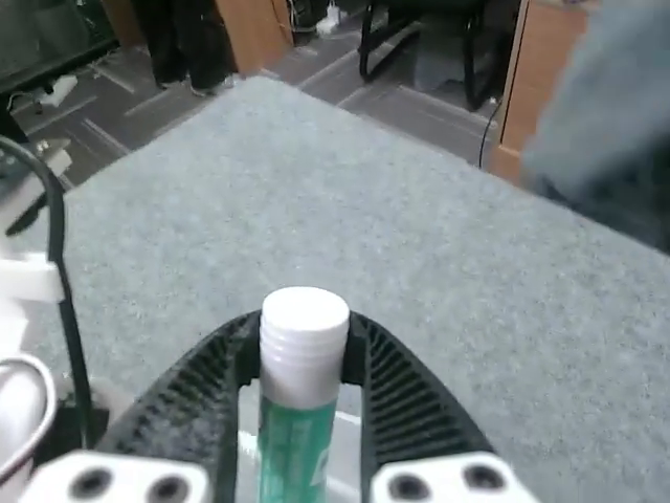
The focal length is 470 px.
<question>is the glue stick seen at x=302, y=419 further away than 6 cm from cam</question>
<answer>Yes.</answer>
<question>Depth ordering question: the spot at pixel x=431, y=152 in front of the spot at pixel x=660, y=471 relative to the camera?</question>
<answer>No.</answer>
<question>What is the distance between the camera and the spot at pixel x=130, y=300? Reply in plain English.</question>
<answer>Looking through the camera, the spot at pixel x=130, y=300 is about 44.6 cm away.</answer>
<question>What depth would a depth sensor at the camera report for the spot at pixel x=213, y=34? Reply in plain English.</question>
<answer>The estimated depth of the spot at pixel x=213, y=34 from the camera is 166.3 cm.</answer>
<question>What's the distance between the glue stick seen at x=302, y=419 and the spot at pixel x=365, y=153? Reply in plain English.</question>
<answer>The vector from the glue stick seen at x=302, y=419 to the spot at pixel x=365, y=153 has a length of 43.1 cm.</answer>
